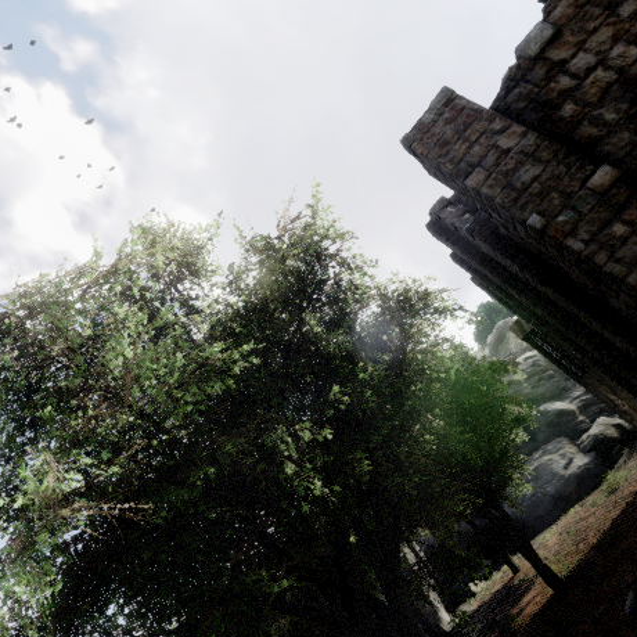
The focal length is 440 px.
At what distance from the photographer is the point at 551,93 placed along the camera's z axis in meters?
7.75

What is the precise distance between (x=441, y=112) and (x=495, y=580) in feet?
90.4

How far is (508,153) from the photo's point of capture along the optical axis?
7653 millimetres

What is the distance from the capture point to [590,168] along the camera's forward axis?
6.98 m

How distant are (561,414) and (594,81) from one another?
1203 inches

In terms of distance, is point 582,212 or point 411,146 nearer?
point 582,212

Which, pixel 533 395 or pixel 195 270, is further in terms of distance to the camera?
pixel 533 395

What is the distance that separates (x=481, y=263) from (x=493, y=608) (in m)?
16.6

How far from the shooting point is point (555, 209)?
23.4 feet

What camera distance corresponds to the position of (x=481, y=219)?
1281cm

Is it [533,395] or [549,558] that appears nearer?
[549,558]

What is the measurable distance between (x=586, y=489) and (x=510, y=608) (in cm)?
1141

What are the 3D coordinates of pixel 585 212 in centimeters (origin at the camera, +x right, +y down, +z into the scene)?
(414, -167, 691)

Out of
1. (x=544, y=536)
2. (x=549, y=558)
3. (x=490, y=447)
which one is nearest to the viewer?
(x=490, y=447)

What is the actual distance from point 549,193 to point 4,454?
35.6 ft

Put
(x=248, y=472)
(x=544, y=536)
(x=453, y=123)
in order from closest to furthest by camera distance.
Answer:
1. (x=248, y=472)
2. (x=453, y=123)
3. (x=544, y=536)

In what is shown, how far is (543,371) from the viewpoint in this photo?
36.8 metres

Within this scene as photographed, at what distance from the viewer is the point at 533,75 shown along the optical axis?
26.2ft

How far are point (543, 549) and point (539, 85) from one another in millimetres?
24643

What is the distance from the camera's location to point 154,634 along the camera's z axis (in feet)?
21.3

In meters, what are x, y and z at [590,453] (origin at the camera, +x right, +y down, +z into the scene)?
(17.33, 8.51, 29.17)

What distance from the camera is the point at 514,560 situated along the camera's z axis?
26.6m

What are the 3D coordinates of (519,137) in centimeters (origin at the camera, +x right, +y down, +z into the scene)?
(348, -315, 761)
